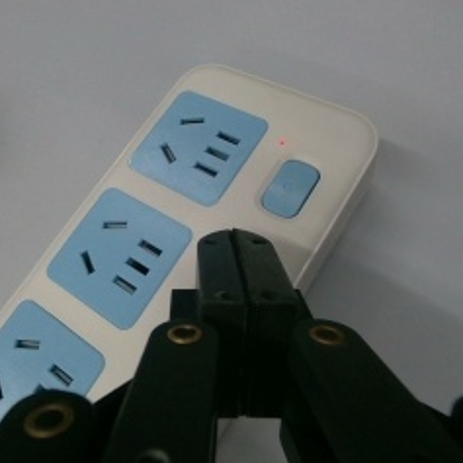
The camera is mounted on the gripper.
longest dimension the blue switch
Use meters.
0.018 meters.
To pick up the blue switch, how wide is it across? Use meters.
0.011 meters.
